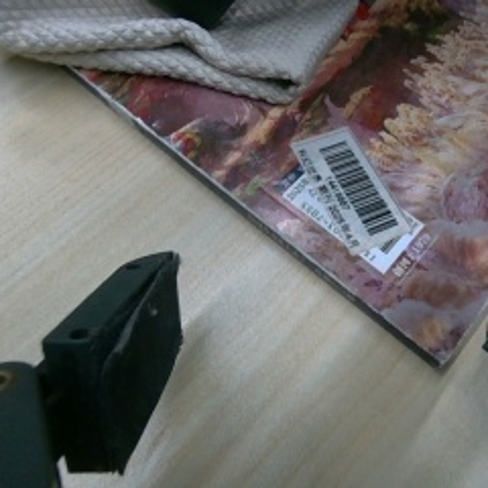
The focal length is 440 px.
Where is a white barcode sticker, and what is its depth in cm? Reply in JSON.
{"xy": [369, 218], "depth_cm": 12.5}
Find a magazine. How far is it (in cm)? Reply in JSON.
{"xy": [403, 173], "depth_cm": 13.2}
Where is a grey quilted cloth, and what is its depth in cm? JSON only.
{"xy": [255, 57], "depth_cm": 14.1}
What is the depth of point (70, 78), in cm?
15.0
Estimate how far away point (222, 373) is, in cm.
10.9
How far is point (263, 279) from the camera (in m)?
0.121
